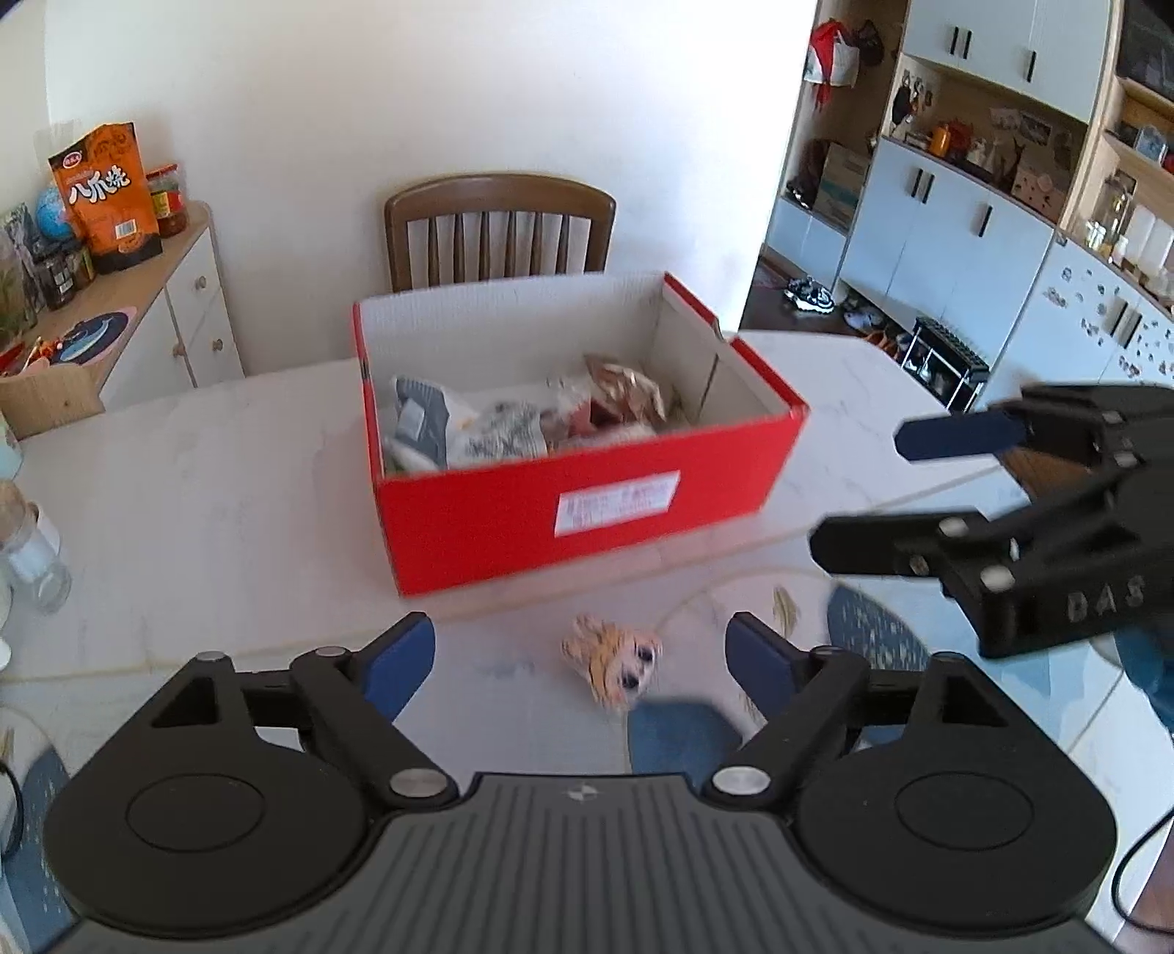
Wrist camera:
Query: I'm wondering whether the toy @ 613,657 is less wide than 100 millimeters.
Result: Yes.
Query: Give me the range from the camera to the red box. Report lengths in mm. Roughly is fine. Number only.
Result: 296
